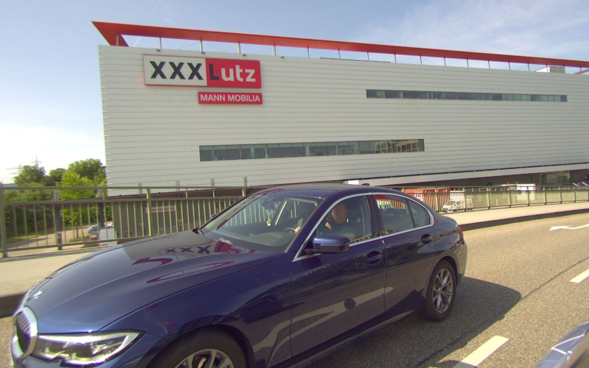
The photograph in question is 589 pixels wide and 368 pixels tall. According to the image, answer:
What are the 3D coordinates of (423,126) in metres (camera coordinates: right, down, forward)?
(25.80, -11.05, 67.28)

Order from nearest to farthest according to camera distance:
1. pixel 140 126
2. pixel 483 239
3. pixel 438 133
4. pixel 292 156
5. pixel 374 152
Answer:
pixel 483 239, pixel 140 126, pixel 292 156, pixel 374 152, pixel 438 133

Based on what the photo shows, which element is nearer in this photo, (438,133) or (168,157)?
(168,157)

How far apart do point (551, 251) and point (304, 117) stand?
5311 cm

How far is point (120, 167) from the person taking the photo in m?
49.1

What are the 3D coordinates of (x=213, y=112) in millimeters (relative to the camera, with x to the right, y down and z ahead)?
(-12942, -11048, 53721)

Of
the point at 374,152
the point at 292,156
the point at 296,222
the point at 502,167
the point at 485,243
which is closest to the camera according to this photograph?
the point at 296,222

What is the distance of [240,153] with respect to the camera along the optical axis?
5506 centimetres

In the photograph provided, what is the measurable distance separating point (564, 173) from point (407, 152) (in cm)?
4415

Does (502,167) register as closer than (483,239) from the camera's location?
No

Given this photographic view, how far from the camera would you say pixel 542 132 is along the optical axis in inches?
3079

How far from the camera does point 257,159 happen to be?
5590cm

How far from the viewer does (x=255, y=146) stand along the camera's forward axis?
5659 centimetres

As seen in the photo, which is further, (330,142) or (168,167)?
(330,142)

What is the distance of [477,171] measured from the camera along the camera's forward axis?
2562 inches

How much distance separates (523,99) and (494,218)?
80.9 metres

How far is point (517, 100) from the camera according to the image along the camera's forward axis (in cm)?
7577

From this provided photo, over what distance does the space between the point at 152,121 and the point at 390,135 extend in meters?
42.1

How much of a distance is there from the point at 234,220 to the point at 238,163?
51.9 meters

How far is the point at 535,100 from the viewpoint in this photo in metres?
77.7

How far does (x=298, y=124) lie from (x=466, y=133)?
37.4 meters

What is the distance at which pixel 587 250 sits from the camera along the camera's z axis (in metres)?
7.63

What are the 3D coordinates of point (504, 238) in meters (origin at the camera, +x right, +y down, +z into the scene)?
(5.65, 1.41, 9.11)
